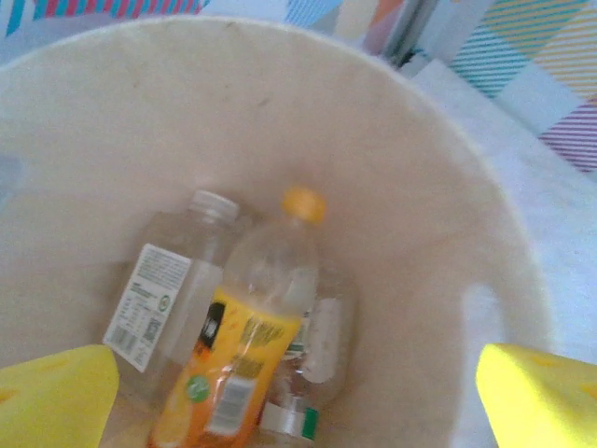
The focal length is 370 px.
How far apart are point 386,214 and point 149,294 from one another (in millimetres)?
185

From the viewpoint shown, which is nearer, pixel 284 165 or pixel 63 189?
pixel 63 189

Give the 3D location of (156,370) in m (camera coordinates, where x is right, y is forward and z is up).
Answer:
(-0.099, 0.264, -0.105)

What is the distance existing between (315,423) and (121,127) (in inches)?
9.47

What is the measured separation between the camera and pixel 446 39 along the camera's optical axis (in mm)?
547

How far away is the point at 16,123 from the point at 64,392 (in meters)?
0.14

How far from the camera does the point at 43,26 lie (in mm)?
160

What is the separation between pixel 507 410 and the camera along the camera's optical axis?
0.267 ft

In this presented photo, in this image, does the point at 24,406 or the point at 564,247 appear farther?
the point at 564,247

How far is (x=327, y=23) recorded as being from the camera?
0.38m

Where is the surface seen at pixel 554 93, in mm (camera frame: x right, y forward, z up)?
(355, 492, 178)

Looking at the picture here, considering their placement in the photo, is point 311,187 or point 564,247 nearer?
point 311,187

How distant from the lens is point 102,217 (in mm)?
237

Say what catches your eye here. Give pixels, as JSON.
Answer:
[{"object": "clear bottle", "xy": [168, 289]}, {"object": "orange-label bottle", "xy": [252, 345]}]

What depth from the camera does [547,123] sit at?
1.726ft

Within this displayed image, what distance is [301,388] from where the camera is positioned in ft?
0.92

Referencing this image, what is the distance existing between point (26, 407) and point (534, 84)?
624 mm

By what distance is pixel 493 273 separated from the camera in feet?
0.54
